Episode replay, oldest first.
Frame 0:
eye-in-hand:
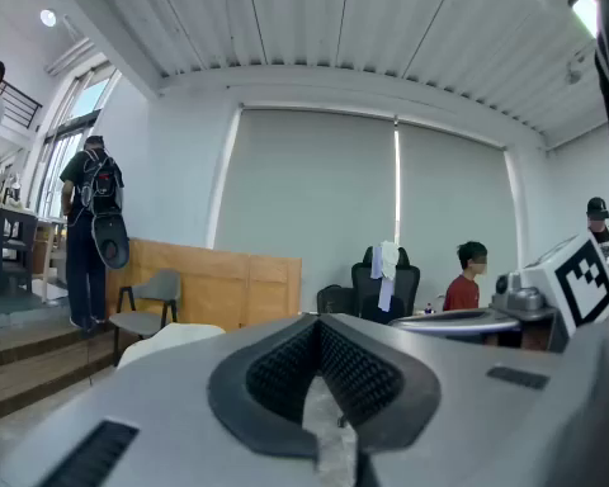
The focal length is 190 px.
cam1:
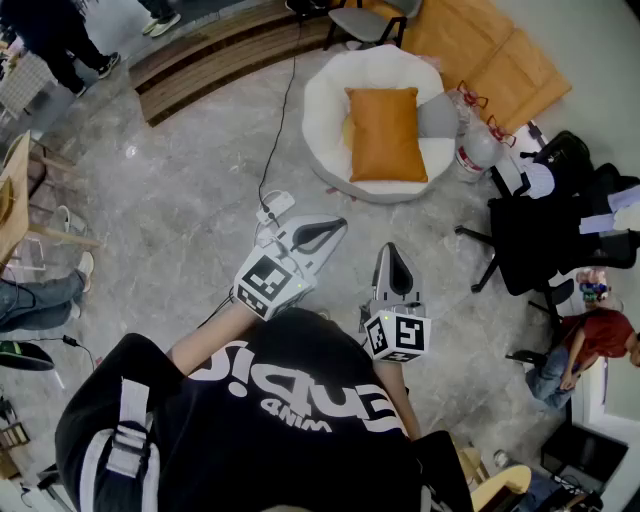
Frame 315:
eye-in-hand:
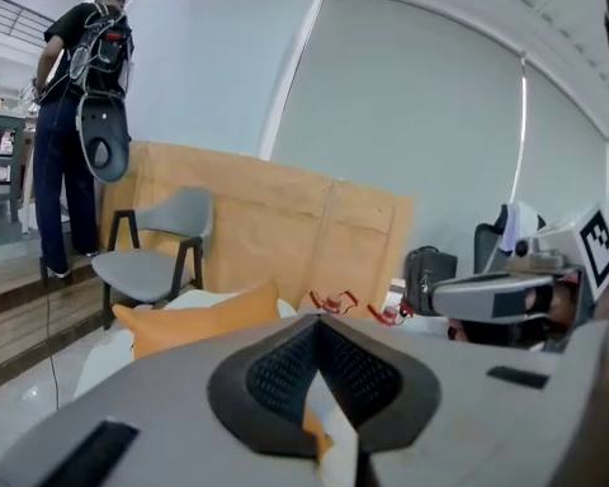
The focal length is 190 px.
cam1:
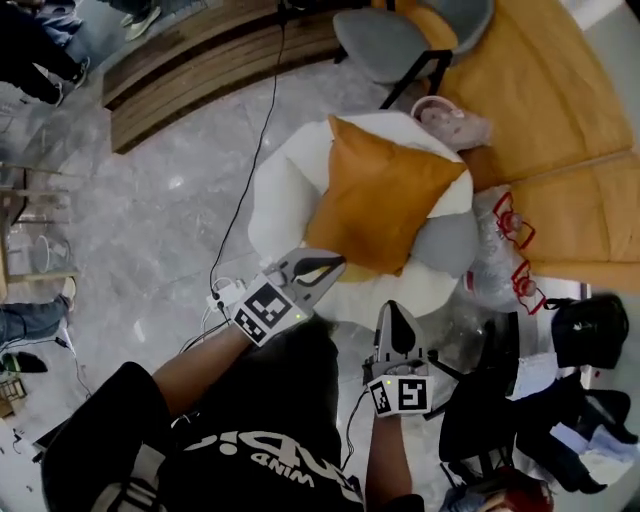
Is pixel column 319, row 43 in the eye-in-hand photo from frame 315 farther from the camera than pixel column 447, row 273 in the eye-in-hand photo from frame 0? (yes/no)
no
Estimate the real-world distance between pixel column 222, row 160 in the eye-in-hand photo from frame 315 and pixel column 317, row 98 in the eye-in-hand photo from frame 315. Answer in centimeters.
approx. 68cm
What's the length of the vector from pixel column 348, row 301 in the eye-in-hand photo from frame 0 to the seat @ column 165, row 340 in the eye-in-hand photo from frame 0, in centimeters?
approx. 134cm
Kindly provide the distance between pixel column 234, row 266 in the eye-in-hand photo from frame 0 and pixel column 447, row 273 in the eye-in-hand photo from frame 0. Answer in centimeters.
approx. 202cm
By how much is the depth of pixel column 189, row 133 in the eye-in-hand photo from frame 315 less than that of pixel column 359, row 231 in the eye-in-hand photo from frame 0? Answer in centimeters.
78cm
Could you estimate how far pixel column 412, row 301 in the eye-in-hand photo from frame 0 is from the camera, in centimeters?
approx. 126cm
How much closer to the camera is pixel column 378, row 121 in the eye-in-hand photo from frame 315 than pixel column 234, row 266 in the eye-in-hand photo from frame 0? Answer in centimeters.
56cm
